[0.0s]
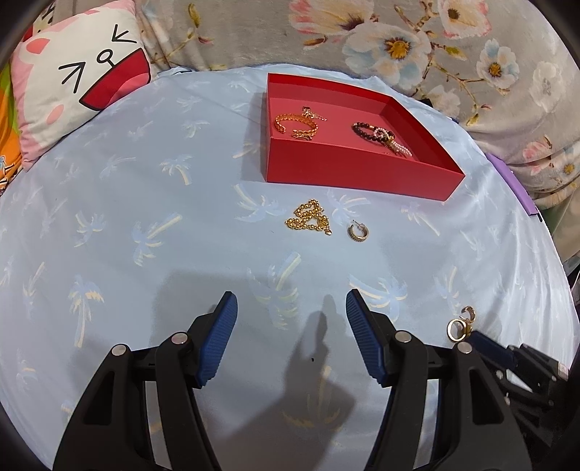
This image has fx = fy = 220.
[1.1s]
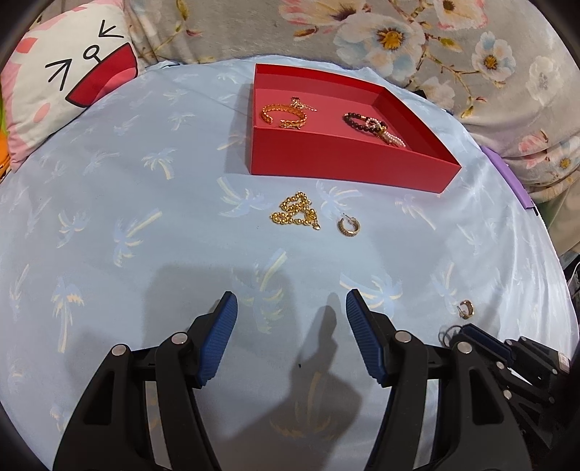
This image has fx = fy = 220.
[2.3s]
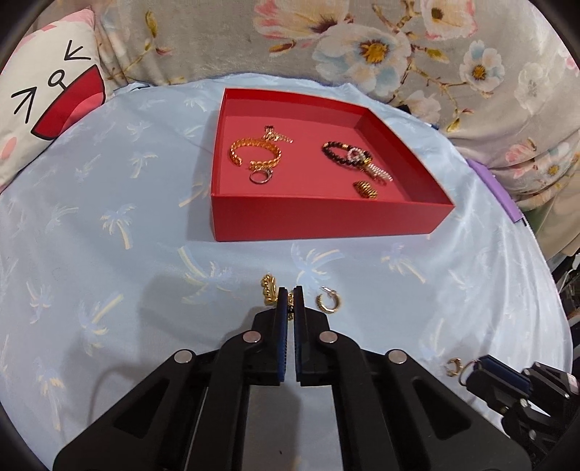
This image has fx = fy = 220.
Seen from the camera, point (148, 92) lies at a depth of 303mm.
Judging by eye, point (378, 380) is 63mm from the camera.
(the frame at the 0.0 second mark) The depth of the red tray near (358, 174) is 203mm.
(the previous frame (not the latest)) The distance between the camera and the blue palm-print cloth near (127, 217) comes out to 143mm.
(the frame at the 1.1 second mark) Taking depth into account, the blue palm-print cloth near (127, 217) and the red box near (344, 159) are 191mm apart.
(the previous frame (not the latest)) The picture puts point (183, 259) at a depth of 135mm.
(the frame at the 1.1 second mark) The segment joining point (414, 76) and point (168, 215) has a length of 636mm.
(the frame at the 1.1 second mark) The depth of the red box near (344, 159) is 186mm.
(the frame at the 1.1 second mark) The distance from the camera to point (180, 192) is 166mm.
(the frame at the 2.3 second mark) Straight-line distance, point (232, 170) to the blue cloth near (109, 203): 134mm.
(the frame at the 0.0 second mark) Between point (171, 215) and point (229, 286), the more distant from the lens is point (171, 215).
